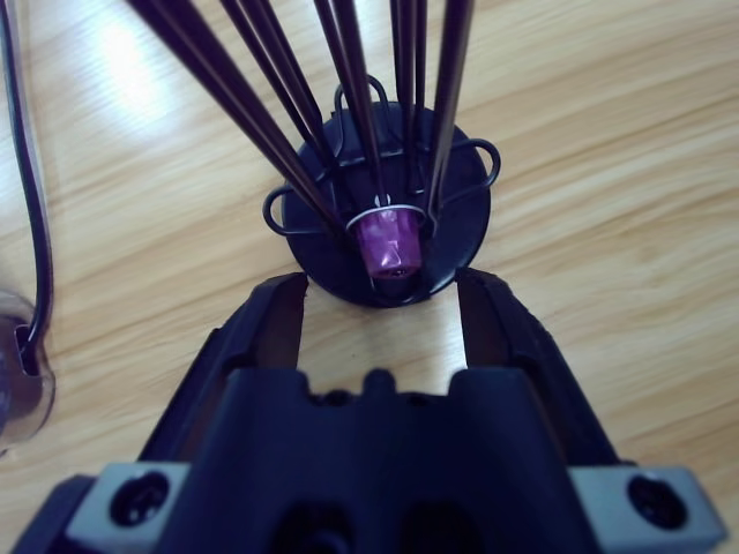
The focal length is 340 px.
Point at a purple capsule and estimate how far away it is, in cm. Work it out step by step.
Location: (388, 246)
Endpoints: (385, 207), (385, 279)
Size in pixels = 279 − 207 = 72 px
Actual size ≈ 3.1 cm
Distance from the camera = focal length × actual size ÷ size in pixels = 340 × 3.1 ÷ 72 = 14.6 cm
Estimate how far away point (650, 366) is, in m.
0.169
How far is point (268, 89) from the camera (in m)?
0.202
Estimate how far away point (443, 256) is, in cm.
17.6
